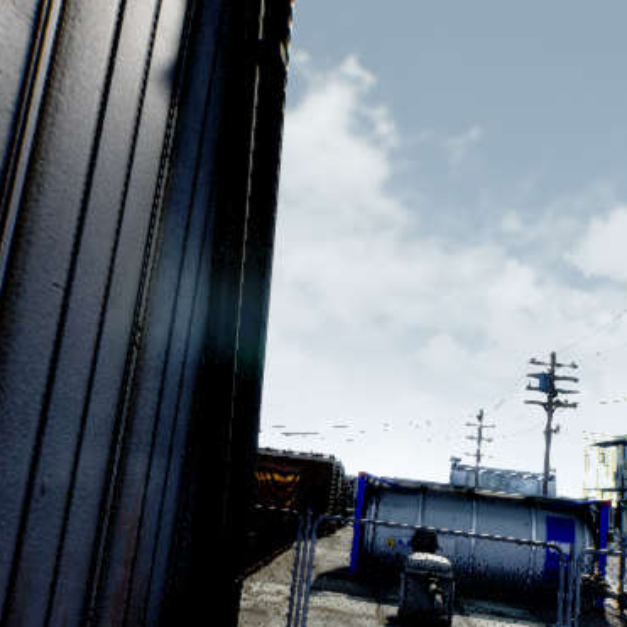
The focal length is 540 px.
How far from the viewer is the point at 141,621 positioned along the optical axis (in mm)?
3789

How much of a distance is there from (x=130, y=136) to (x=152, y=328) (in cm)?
121

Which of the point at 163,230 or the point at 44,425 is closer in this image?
the point at 44,425

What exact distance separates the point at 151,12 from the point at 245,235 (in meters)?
2.16

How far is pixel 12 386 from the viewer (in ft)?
8.10

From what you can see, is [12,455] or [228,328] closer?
[12,455]

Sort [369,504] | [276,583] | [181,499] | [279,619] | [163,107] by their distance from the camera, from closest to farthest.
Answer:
[163,107] → [181,499] → [279,619] → [276,583] → [369,504]

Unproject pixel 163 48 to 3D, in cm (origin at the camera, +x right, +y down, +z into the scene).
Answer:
(-98, -168, 390)

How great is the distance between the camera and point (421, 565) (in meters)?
10.1

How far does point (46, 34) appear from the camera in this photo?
8.94ft

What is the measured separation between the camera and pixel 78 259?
9.76 ft

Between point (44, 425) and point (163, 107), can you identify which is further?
point (163, 107)

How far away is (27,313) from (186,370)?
6.58ft

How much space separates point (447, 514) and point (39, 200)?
1429 centimetres

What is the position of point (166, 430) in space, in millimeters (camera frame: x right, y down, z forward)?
(-1141, 928, 4138)

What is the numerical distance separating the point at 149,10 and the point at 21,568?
10.9ft

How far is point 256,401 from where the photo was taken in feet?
17.7

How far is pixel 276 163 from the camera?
5.59m

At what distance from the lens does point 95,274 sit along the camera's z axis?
3.13 m

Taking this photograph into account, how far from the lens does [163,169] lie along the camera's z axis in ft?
13.0

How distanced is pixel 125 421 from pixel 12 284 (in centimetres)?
132

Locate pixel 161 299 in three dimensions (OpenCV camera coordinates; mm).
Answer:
(-1089, -64, 3985)

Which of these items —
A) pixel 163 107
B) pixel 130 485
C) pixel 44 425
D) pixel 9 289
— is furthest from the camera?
pixel 163 107
